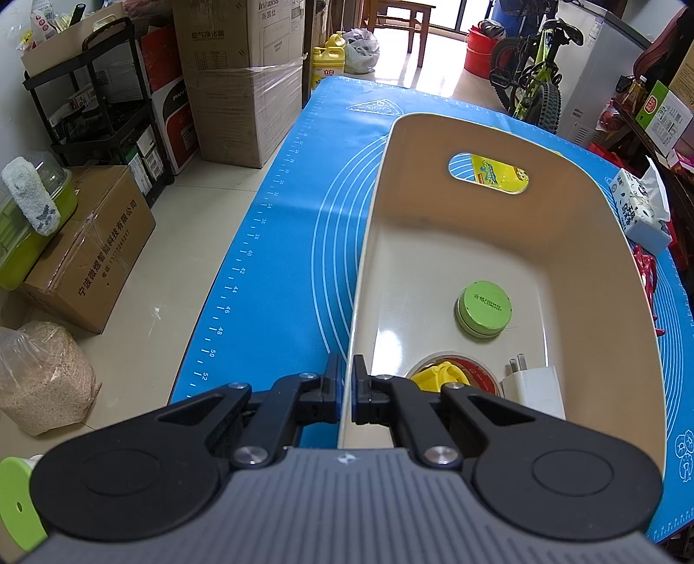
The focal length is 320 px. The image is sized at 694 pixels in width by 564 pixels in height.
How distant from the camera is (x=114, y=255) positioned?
0.672 metres

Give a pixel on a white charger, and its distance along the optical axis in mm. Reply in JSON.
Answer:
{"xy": [535, 388], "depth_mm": 203}

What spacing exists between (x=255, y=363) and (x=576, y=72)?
164.7 cm

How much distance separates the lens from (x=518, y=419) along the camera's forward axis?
0.069m

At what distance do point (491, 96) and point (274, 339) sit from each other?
1.974 m

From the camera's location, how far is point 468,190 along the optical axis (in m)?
0.281

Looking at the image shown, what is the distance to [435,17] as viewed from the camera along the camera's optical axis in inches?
84.28

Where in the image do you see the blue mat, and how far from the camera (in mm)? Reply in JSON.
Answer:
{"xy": [277, 242], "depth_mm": 297}

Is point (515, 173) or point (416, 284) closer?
point (416, 284)

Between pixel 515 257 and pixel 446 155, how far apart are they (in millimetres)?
132

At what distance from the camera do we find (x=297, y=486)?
5.0cm

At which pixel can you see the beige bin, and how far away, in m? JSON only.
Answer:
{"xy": [585, 269], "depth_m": 0.233}

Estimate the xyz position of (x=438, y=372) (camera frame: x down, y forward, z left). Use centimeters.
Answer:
(5.6, 19.4, -5.7)

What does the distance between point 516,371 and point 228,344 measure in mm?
234

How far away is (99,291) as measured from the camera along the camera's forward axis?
62.7 centimetres

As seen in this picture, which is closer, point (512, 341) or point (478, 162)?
point (512, 341)

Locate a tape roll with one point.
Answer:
(475,376)

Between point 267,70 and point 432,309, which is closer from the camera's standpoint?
point 432,309

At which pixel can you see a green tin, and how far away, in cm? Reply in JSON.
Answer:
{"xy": [484, 309], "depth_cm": 25.4}

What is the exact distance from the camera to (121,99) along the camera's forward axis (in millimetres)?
675

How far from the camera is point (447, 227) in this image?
313 millimetres

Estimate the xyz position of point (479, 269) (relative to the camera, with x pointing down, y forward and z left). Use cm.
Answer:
(-1.4, 29.7, -12.8)
